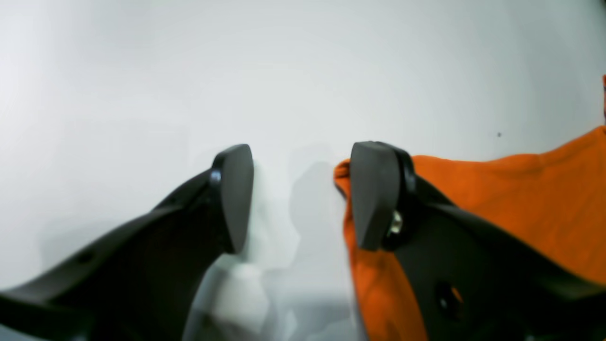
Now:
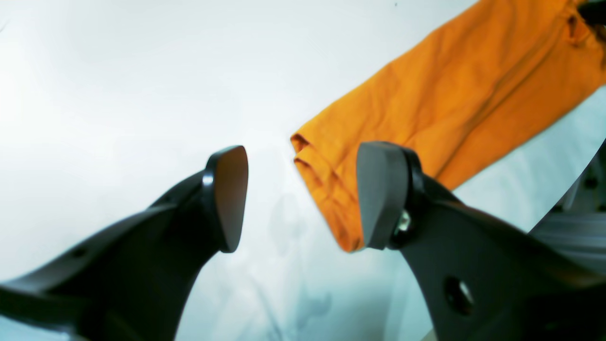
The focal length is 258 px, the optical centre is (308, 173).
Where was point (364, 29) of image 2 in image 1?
[460, 128]
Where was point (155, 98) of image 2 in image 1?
[71, 116]
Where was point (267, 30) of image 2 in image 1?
[331, 76]
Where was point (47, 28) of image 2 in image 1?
out of view
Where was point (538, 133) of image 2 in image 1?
out of view
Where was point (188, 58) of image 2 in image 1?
[178, 68]
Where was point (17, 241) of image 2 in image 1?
out of view
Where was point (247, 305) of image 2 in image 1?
out of view
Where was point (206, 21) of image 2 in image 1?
[238, 23]
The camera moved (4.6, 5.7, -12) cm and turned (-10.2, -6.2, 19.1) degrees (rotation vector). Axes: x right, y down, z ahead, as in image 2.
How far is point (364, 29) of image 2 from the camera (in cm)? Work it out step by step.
In image 1: (460, 128)
Lens distortion: small
Corrected for the turn = (460, 128) rotated by (10.2, 6.2, -19.1) degrees = (477, 13)
Shift in x = 477 - 364 = 113 px
Pixels from centre = 477 - 308 = 169 px
Depth = (focal length * move right - pixels from centre * move ahead) / shift = (258 * 4.6 - 169 * (-12)) / 113 = (1186.8 - (-2028)) / 113 = 3214.8 / 113 = 28.4 cm
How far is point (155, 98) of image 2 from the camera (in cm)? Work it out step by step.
In image 1: (71, 116)
Lens distortion: small
Corrected for the turn = (71, 116) rotated by (10.2, 6.2, -19.1) degrees = (100, 147)
Shift in x = 100 - 155 = -55 px
Pixels from centre = 100 - 308 = -208 px
Depth = (focal length * move right - pixels from centre * move ahead) / shift = (258 * 4.6 - (-208) * (-12)) / (-55) = (1186.8 - 2496) / (-55) = -1309.2 / (-55) = 23.8 cm
